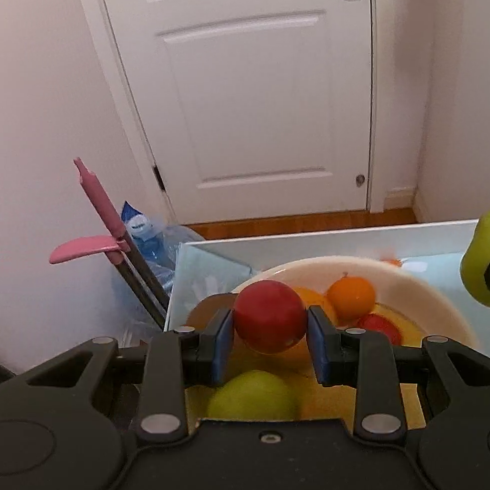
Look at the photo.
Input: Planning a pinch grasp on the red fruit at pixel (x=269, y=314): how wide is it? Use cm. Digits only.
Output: 2.8
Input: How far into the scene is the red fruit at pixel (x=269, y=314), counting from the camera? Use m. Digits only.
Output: 0.141
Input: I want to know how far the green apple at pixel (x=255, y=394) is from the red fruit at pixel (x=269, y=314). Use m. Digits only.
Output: 0.076
